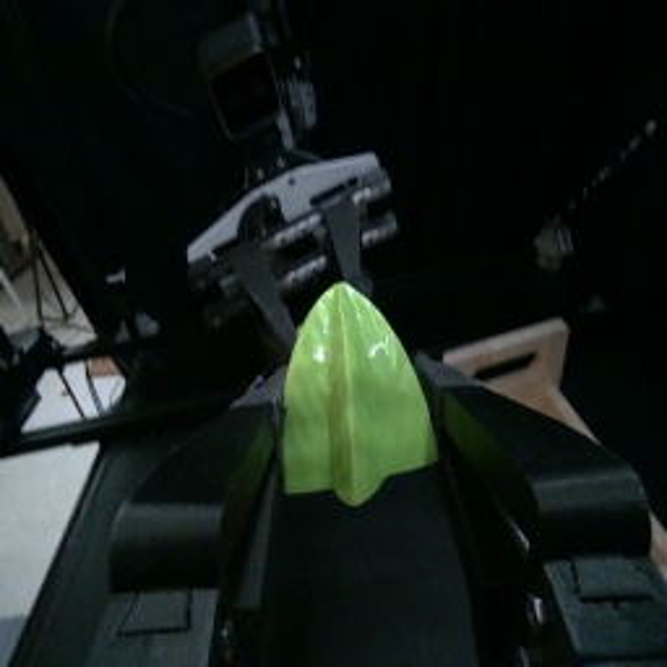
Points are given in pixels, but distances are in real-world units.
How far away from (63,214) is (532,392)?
0.69 m

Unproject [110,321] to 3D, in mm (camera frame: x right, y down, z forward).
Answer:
(-399, -13, 721)

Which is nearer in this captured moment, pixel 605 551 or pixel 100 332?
pixel 605 551

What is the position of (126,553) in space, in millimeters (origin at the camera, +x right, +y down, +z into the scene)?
(-36, 29, 70)

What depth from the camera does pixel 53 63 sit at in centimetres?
51.2

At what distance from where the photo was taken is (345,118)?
24.07 inches

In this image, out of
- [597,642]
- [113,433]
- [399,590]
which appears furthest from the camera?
[113,433]

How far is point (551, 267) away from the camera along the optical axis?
681 mm

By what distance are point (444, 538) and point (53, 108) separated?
1.992 feet

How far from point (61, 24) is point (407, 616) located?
24.88 inches

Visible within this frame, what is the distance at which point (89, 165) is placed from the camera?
0.57 meters

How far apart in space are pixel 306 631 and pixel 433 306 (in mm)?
417

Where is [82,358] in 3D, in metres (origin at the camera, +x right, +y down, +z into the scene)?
(-0.432, 0.034, 0.691)

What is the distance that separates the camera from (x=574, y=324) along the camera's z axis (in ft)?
1.85

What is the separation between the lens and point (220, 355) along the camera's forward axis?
25.77 inches

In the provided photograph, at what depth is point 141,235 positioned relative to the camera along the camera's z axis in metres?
0.62

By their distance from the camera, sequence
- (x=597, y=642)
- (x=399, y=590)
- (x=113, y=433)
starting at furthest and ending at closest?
(x=113, y=433)
(x=399, y=590)
(x=597, y=642)

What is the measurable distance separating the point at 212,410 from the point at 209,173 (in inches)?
10.04

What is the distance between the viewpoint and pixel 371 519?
0.43 meters

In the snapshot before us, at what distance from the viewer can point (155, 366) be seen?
0.66 m

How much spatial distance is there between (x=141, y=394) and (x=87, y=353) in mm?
160

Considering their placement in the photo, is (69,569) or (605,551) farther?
(69,569)

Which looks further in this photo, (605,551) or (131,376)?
(131,376)
